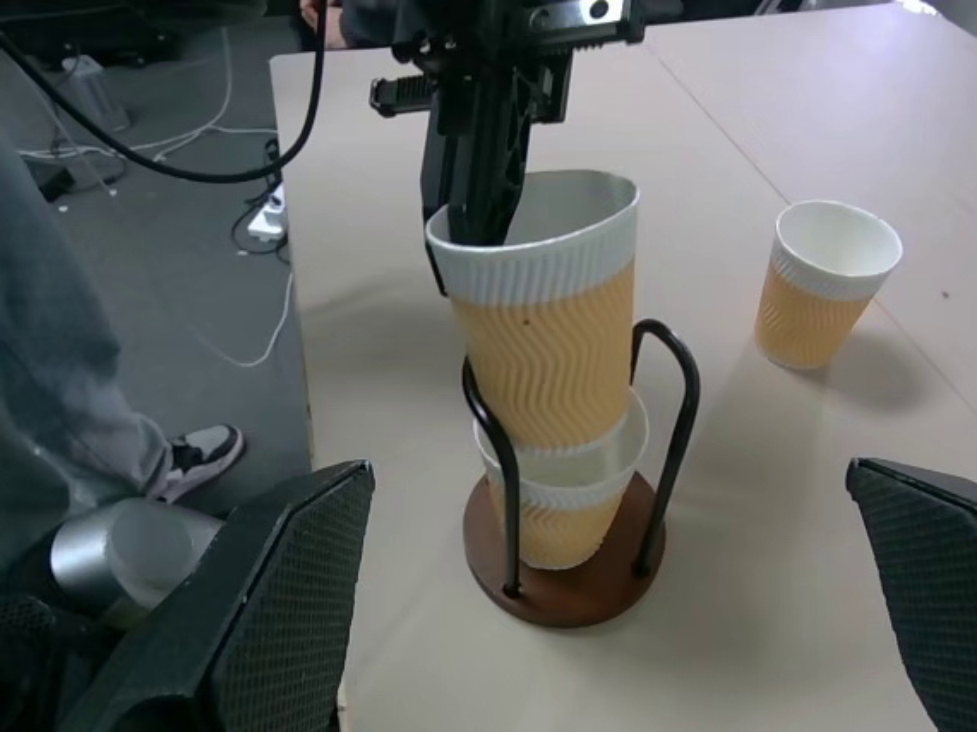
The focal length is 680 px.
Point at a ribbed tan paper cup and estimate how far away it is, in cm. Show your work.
Pixel: (835, 252)
Edges: (762, 351), (859, 210)
Size in the image = sqrt((859 - 762)^2 + (351 - 210)^2) = 171 px
True size: about 10.0 cm
Depth = focal length * true size / size in the image = 680 * 10.0 / 171 = 39.8 cm
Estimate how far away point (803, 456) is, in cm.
38.8
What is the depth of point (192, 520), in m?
0.455
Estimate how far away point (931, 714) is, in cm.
8.3
